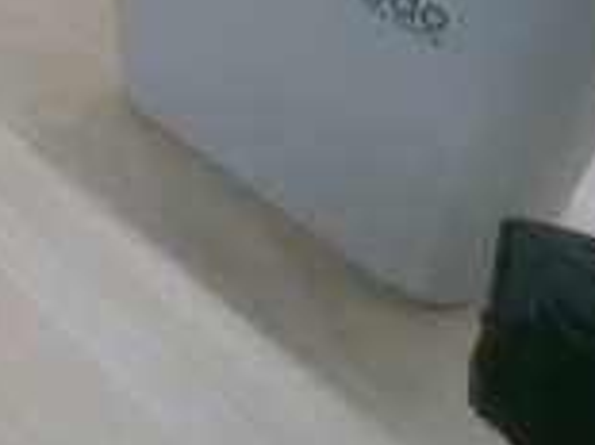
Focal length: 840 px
In the actual world, the spot at pixel (13, 59) is how far from the spot at pixel (573, 427)? about 259 mm
I need the actual distance from the caddy located at (431, 17) to the spot at pixel (577, 59), not the on-screen one. about 28 mm
Estimate the real-world distance between the spot at pixel (547, 358) and the spot at pixel (500, 385). about 9 mm
Give the depth of the spot at pixel (500, 385) relative to the camera. about 101 mm
Camera-to-caddy located at (431, 17) range? about 174 mm
How long would a straight line from the spot at pixel (358, 431) to the spot at pixel (9, 220) be? about 121 mm
Now determine: the spot at pixel (573, 427) or the spot at pixel (358, 431), which is farther from the camera? the spot at pixel (358, 431)
